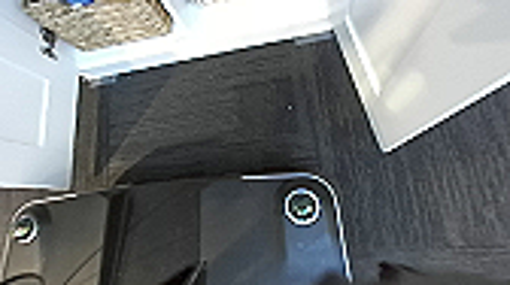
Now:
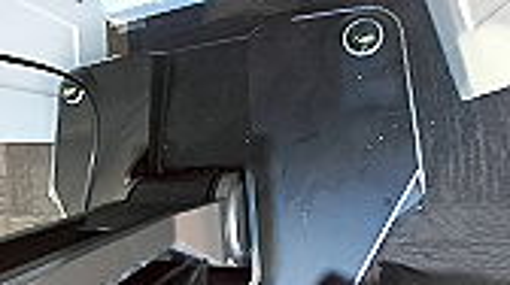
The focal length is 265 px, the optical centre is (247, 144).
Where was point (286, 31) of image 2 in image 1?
[235, 189]
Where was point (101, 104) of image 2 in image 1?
[52, 247]
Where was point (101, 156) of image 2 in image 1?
out of view
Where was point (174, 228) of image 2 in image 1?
out of view
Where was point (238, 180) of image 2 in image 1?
out of view
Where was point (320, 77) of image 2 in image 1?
[265, 239]
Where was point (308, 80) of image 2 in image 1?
[255, 241]
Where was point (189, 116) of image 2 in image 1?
[143, 262]
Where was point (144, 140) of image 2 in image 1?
out of view
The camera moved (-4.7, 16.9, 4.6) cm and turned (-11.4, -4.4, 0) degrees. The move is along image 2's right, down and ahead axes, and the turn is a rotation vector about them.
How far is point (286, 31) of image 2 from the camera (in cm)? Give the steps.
Match in image 1: (235, 189)
Lens distortion: small
With the camera's turn undone = (235, 189) rotated by (11.4, 4.4, 0) degrees = (255, 136)
Parallax in y = 136 - 31 = 105 px
Pixels from centre = 136 - 144 = -8 px
Depth = (focal length * move down - pixels from centre * move ahead) / parallax = (265 * 16.9 - (-8) * 4.6) / 105 = (4478.5 - (-36.8)) / 105 = 4515.3 / 105 = 43.0 cm
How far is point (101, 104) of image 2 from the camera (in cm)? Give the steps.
Match in image 1: (52, 247)
Lens distortion: small
With the camera's turn undone = (52, 247) rotated by (11.4, 4.4, 0) degrees = (91, 186)
Parallax in y = 186 - 104 = 82 px
Pixels from centre = 186 - 144 = 42 px
Depth = (focal length * move down - pixels from centre * move ahead) / parallax = (265 * 16.9 - 42 * 4.6) / 82 = (4478.5 - 193.2) / 82 = 4285.3 / 82 = 52.3 cm
